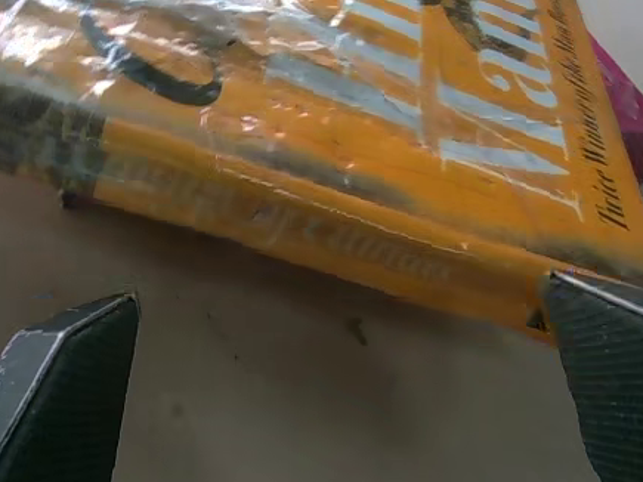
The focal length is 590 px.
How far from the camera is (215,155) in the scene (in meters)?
0.106

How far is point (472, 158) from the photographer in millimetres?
140

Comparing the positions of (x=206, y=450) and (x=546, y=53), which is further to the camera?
(x=546, y=53)

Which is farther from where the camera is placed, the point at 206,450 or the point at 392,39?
the point at 392,39

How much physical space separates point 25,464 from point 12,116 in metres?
0.065

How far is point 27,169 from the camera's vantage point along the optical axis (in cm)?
10.5

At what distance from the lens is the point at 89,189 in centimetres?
10.8

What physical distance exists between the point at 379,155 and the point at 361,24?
2.02 inches

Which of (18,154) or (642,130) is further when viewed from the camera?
(642,130)

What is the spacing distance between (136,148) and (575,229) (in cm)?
9.6

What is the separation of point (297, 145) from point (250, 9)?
0.042 meters

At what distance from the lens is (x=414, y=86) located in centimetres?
15.2

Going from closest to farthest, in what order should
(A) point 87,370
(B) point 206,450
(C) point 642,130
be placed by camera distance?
1. (A) point 87,370
2. (B) point 206,450
3. (C) point 642,130

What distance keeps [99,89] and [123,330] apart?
0.150ft

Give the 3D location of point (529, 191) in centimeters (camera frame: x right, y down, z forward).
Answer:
(4.8, -1.1, 13.9)

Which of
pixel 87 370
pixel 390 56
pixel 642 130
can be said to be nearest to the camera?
pixel 87 370

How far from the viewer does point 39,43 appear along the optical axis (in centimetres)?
10.6

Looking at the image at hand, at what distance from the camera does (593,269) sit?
11.6 centimetres

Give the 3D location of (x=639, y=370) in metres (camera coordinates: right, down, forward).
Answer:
(0.042, 0.017, 0.077)

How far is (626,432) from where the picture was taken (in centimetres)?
7.9

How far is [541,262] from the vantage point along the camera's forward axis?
0.115m

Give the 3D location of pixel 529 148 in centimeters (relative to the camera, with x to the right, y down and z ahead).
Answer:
(5.2, -2.3, 15.1)
